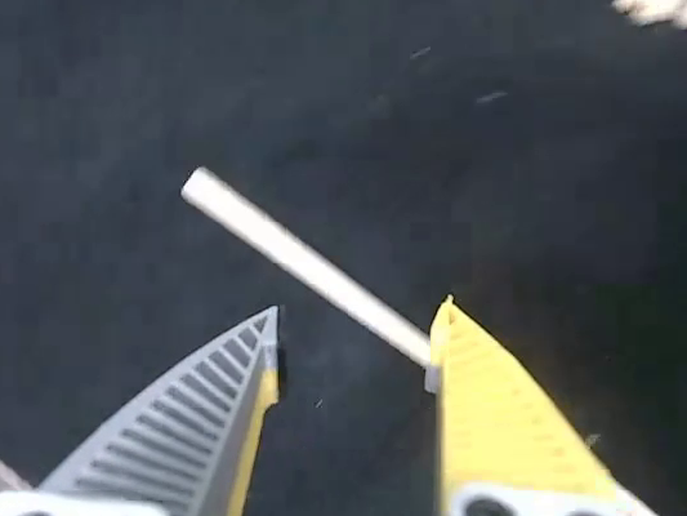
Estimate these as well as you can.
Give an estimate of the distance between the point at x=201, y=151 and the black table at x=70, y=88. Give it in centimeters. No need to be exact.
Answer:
4 cm.
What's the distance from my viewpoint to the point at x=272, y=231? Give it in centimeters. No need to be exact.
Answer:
18 cm.
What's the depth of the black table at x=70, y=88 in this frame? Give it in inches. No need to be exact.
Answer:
7 in.
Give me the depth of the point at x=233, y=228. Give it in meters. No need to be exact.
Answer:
0.18 m.
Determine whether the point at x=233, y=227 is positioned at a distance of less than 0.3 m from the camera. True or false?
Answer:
True.
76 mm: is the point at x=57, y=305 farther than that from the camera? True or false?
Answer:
True.
